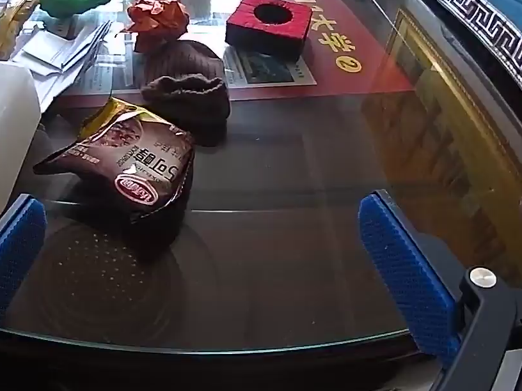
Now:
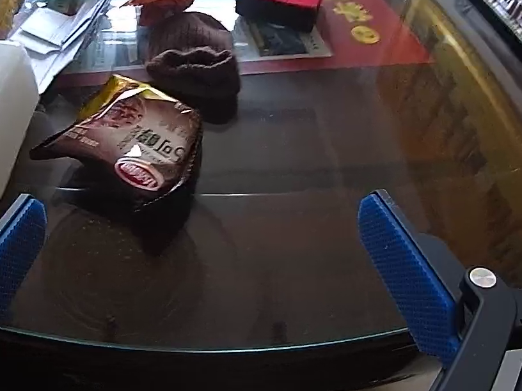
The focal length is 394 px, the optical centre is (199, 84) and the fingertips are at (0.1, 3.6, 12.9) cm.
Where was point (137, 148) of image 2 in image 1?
[134, 166]
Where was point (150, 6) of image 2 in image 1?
[145, 33]
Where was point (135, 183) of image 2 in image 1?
[132, 197]
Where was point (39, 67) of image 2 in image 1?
[41, 88]
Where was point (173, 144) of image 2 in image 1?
[167, 163]
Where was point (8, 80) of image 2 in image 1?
[14, 99]
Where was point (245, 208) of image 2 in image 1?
[234, 224]
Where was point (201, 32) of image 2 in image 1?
[194, 60]
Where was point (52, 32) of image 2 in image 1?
[53, 55]
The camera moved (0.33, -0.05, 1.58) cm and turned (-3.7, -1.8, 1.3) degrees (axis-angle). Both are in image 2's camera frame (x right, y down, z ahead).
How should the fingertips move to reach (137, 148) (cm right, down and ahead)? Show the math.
Match in image 1: (134, 166)
Lens distortion: too large to triangulate
Depth by eye ≈ 18.3 cm
Right of the camera = (x - centre x) × depth / focal length = (137 - 199) × 18.3 / 394 = -2.9 cm
Down from the camera = (y - centre y) × depth / focal length = (148 - 84) × 18.3 / 394 = 3.0 cm
Offset = (right, down, depth) - fingertips = (-2.9, 3.0, 18.3) - (0.1, 3.6, 12.9) = (-3.0, -0.6, 5.4) cm
Would the fingertips close on that exact spot? no
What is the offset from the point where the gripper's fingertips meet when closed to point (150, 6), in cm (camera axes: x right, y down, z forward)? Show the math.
Match in image 1: (145, 33)
Lens distortion: small
Without the rotation = (145, 33) rotated by (3.7, 1.8, -1.3) degrees = (156, 8)
Disparity in x = 156 - 150 = 6 px, too small to triangulate
Depth by eye ≈ 28.9 cm
Right of the camera ≈ -3.7 cm
Down from the camera ≈ -5.9 cm
Offset = (right, down, depth) - fingertips = (-3.7, -5.9, 28.9) - (0.1, 3.6, 12.9) = (-3.8, -9.5, 16.0) cm
Would the fingertips close on that exact spot? no
